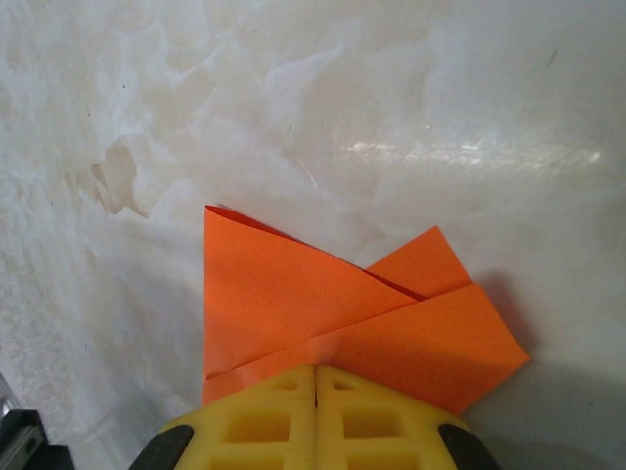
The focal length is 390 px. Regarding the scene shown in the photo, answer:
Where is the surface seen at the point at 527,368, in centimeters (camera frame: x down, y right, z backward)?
(2.1, 3.5, -6.1)

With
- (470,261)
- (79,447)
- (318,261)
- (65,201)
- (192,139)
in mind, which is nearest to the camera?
(470,261)

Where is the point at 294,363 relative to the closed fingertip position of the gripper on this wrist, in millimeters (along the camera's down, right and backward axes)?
(-4, -5, -2)

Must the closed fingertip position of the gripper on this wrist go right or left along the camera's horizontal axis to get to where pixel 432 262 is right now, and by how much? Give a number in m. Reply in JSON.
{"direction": "right", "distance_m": 0.021}

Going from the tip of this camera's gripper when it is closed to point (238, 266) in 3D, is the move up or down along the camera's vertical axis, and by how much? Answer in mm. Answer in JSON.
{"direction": "up", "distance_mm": 28}

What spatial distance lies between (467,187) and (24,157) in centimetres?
25.1

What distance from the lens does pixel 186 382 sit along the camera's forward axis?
0.144 m

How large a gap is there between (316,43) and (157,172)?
0.239 feet

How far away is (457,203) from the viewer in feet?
0.207

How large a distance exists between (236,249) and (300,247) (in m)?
0.023

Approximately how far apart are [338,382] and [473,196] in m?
0.047

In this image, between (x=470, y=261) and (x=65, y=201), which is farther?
(x=65, y=201)

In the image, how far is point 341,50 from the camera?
7.1cm

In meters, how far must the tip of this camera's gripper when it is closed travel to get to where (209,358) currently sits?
0.044

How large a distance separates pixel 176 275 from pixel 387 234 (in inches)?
3.35

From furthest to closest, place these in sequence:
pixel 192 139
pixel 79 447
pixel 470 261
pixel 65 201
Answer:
pixel 79 447
pixel 65 201
pixel 192 139
pixel 470 261

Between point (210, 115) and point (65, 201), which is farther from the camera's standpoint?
point (65, 201)

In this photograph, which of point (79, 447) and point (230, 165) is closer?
point (230, 165)

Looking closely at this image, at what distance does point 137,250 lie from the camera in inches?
5.79

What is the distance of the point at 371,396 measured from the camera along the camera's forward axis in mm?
74

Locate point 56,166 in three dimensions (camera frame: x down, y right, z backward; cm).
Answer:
(-3.5, -12.6, -18.7)

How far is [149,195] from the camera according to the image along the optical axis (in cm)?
13.1

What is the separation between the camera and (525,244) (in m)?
0.058

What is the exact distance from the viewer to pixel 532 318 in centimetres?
5.9

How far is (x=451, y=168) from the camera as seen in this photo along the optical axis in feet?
0.205

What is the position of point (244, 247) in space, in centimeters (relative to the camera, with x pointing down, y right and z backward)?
(0.2, -1.8, -10.0)

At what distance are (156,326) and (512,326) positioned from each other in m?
0.130
